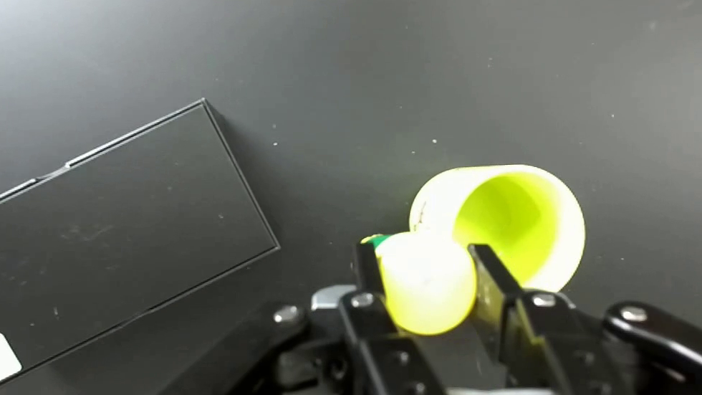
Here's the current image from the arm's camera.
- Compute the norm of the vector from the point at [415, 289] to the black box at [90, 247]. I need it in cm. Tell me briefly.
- I'd say 22.8 cm.
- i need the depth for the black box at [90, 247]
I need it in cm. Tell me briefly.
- Roughly 30.6 cm from the viewpoint.
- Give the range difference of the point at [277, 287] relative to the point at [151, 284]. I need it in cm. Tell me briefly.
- The point at [277, 287] is farther by 8.9 cm.
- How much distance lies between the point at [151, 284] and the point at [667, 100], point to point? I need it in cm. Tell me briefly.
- My estimate is 41.2 cm.
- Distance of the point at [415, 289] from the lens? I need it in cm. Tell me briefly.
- It's about 16.0 cm away.
